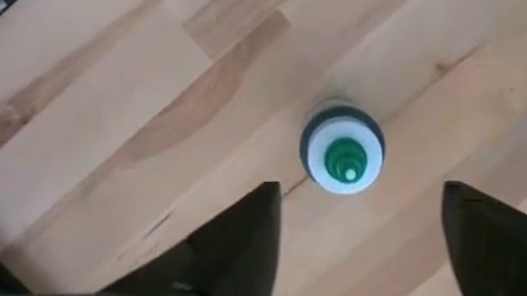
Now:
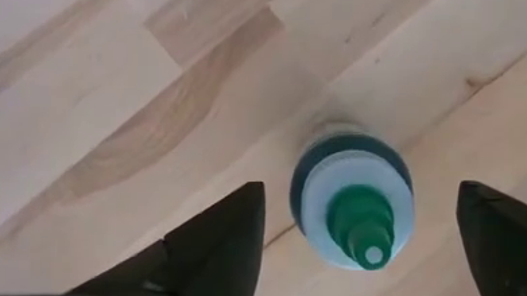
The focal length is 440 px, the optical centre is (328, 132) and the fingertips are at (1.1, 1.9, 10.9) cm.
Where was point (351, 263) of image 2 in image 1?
[338, 184]
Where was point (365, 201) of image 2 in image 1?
[347, 145]
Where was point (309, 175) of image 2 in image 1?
[311, 137]
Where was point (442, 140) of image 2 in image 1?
[417, 113]
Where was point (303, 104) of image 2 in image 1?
[307, 86]
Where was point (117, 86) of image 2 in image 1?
[162, 75]
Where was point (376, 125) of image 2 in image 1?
[364, 102]
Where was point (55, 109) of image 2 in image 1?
[115, 94]
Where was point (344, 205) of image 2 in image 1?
[333, 149]
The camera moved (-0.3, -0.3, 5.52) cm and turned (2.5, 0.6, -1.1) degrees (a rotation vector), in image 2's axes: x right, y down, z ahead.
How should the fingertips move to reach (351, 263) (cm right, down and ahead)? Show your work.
Match in image 1: (338, 184)
Lens distortion: small
Corrected for the turn = (338, 184) rotated by (-2.5, -0.6, 1.1) degrees = (332, 204)
Shift in y = 204 - 263 = -59 px
Pixels from centre = 204 - 132 = 72 px
Depth = (focal length * move down - pixels from centre * move ahead) / shift = (440 * (-0.3) - 72 * 5.52) / (-59) = (-132 - 397.44) / (-59) = -529.44 / (-59) = 9.0 cm
Right of the camera = (x - centre x) * depth / focal length = (351 - 328) * 9.0 / 440 = 0.5 cm
Down from the camera = (y - centre y) * depth / focal length = (263 - 132) * 9.0 / 440 = 2.7 cm
Offset = (right, down, depth) - fingertips = (0.5, 2.7, 9.0) - (1.1, 1.9, 10.9) = (-0.6, 0.8, -1.9) cm
Would the fingertips close on that exact spot? yes
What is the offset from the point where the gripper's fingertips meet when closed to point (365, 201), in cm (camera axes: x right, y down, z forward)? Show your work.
Match in image 1: (347, 145)
Lens distortion: small
Corrected for the turn = (347, 145) rotated by (-2.5, -0.6, 1.1) degrees = (342, 165)
Shift in y = 165 - 201 = -36 px
Pixels from centre = 165 - 132 = 33 px
Depth = (focal length * move down - pixels from centre * move ahead) / shift = (440 * (-0.3) - 33 * 5.52) / (-36) = (-132 - 182.16) / (-36) = -314.16 / (-36) = 8.7 cm
Right of the camera = (x - centre x) * depth / focal length = (365 - 328) * 8.7 / 440 = 0.7 cm
Down from the camera = (y - centre y) * depth / focal length = (201 - 132) * 8.7 / 440 = 1.4 cm
Offset = (right, down, depth) - fingertips = (0.7, 1.4, 8.7) - (1.1, 1.9, 10.9) = (-0.4, -0.5, -2.2) cm
Would the fingertips close on that exact spot? maybe
